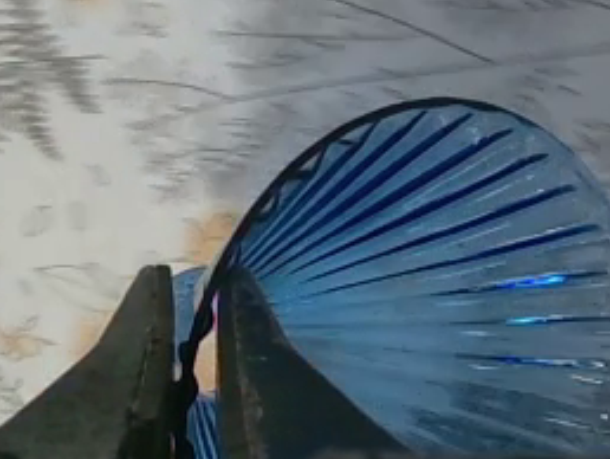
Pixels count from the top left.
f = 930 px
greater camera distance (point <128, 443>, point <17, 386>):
Point <17, 386>.
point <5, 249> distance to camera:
10.5 in.
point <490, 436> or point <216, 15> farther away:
Point <216, 15>.
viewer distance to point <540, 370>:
7.5 in.
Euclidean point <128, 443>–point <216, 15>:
6.0 in.
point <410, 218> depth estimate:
7.1 in.
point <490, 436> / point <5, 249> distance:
5.9 in.
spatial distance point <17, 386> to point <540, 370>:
6.8 in.
